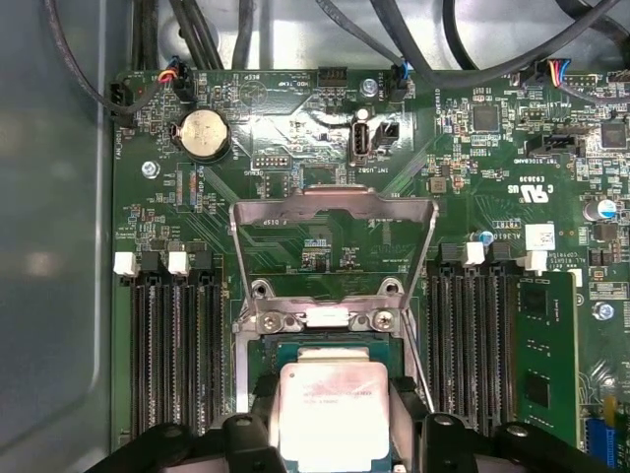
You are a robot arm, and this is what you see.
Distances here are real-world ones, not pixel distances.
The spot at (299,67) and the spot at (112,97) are 8.3 cm apart.
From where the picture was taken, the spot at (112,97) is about 15.9 cm away.
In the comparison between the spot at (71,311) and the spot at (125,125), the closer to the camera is the spot at (71,311).
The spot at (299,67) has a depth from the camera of 18.4 cm.
